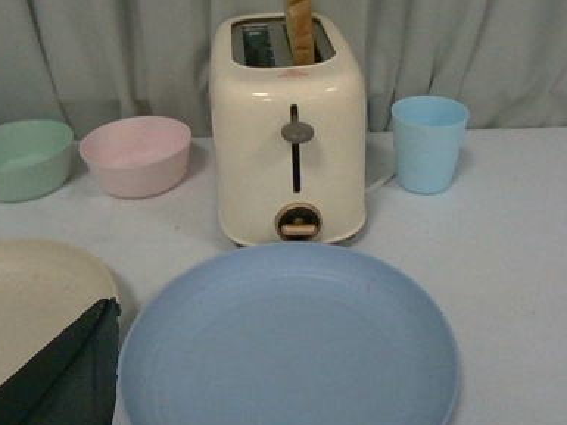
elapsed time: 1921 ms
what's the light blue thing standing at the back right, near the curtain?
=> a plastic cup
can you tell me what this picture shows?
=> a cream toaster with a slice of bread sticking out sits on a white table with pastel plates, bowls and a cup around it, in front of a grey curtain.
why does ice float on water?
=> ice is less dense than liquid water because water expands when it freezes.
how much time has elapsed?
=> 1921 ms
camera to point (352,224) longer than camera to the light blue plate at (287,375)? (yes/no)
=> yes
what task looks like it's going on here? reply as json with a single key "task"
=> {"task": "taking bread out of a toaster and putting it on a plate"}
